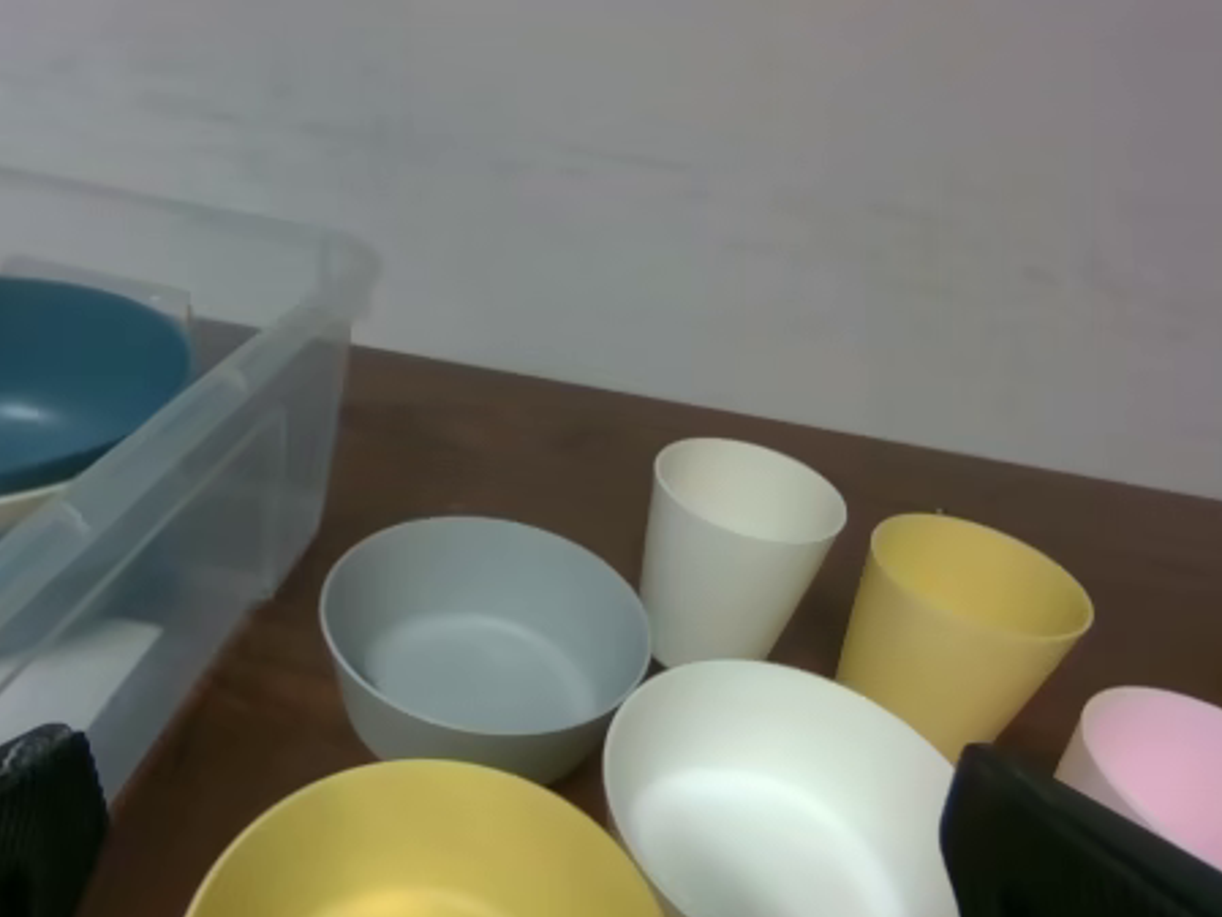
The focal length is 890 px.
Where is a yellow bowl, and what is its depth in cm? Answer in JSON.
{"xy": [423, 872], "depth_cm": 26.2}
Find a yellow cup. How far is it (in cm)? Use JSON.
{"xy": [962, 662], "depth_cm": 29.8}
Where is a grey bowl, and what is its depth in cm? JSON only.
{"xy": [483, 621], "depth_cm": 38.1}
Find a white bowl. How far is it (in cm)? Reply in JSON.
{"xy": [774, 785], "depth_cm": 31.8}
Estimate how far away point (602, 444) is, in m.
0.55
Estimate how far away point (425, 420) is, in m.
0.54
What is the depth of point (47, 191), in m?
0.39
